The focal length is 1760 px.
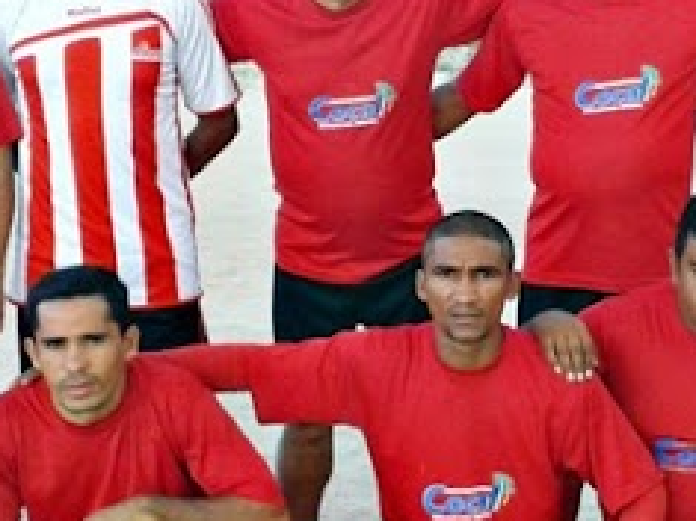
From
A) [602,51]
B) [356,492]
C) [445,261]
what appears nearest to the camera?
[445,261]

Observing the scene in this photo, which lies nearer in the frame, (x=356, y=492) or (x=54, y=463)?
(x=54, y=463)

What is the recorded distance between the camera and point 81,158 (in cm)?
500

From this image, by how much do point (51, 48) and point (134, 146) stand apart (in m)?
0.35

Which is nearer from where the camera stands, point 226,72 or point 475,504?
point 475,504

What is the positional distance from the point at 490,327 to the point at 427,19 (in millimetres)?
1315

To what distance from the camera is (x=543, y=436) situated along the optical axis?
427cm

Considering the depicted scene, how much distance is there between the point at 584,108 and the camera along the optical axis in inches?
196

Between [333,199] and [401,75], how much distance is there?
42 centimetres

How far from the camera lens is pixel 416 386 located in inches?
171

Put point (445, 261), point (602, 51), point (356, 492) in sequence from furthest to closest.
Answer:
point (356, 492) → point (602, 51) → point (445, 261)

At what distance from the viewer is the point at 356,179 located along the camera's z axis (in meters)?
5.17

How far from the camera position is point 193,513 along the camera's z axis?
4.15 meters

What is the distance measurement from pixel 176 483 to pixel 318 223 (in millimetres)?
1189

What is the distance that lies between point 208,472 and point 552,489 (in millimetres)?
844

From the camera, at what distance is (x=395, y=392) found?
4364 millimetres

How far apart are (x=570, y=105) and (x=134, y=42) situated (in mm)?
1236

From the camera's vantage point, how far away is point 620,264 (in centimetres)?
498

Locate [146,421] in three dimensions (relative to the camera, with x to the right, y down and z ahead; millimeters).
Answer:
(-482, 388, 4273)

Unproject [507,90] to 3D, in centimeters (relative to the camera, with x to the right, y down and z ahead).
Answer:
(49, -52, 538)

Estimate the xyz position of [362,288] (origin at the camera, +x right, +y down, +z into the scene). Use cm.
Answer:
(5, 8, 523)

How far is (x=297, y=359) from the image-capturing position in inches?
175

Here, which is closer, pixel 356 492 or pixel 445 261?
pixel 445 261
